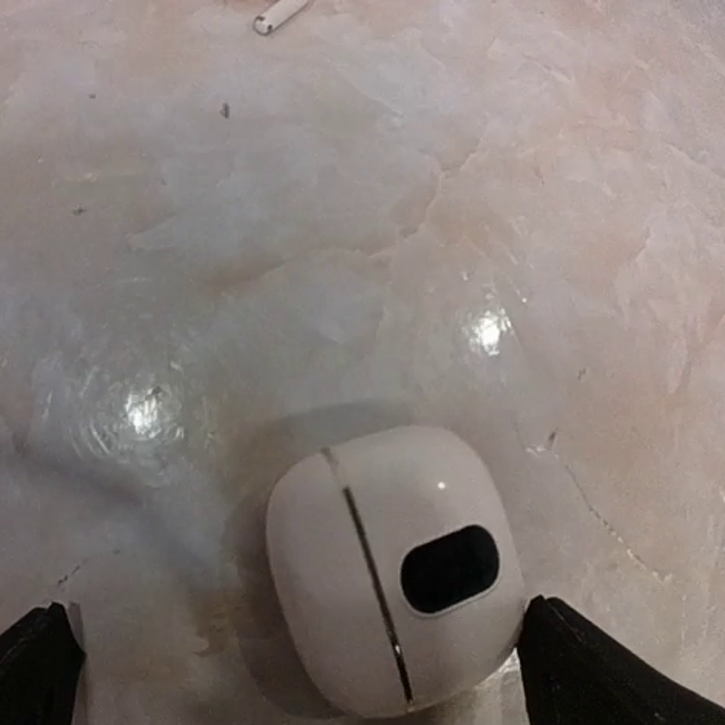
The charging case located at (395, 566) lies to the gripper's right.
